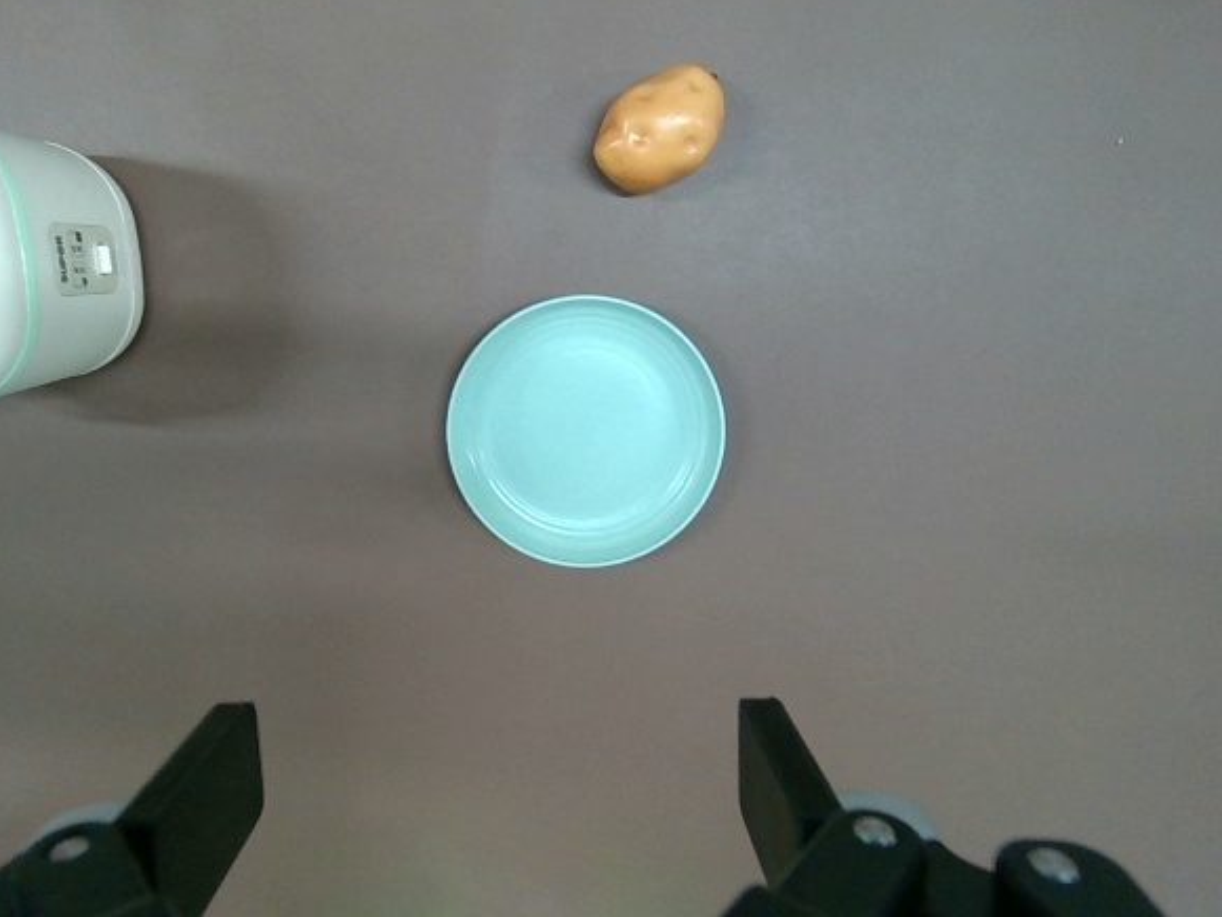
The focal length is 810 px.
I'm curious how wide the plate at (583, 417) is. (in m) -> around 0.198 meters
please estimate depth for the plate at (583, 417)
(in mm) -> around 591 millimeters
